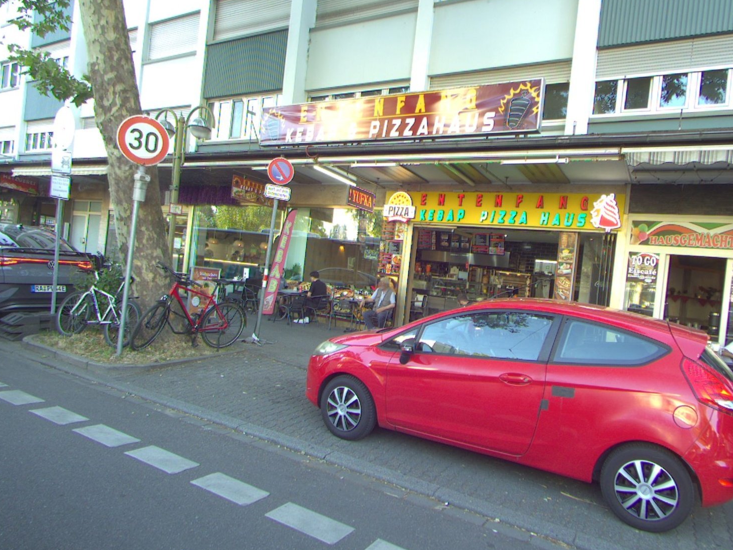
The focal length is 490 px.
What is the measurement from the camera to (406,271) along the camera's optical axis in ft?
35.9

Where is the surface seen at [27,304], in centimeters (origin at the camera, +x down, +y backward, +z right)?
(45, -807, -531)

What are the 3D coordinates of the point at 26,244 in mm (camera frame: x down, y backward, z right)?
(-478, -8322, -5481)

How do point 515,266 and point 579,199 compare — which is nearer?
point 579,199

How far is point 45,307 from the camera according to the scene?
827 cm

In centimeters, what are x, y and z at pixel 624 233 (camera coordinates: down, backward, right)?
(-72, -852, 460)

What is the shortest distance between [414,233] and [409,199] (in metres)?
0.72

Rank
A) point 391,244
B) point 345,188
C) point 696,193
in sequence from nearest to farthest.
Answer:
point 696,193
point 391,244
point 345,188

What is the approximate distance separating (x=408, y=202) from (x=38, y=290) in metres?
6.96

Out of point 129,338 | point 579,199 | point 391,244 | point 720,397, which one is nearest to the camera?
point 720,397

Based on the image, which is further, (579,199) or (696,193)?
(579,199)

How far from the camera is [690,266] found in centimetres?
1155

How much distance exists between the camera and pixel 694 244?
7.96 metres

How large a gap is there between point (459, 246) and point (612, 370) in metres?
10.6

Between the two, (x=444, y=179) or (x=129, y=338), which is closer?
(x=129, y=338)

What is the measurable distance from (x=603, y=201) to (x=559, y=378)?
243 inches

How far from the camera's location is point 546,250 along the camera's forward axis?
15.0 m

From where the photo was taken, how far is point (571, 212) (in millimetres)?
9021

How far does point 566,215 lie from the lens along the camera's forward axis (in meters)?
9.03

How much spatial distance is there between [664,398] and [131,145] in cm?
629

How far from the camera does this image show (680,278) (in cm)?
1233

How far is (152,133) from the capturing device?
639cm

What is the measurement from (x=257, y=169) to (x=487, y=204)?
489cm
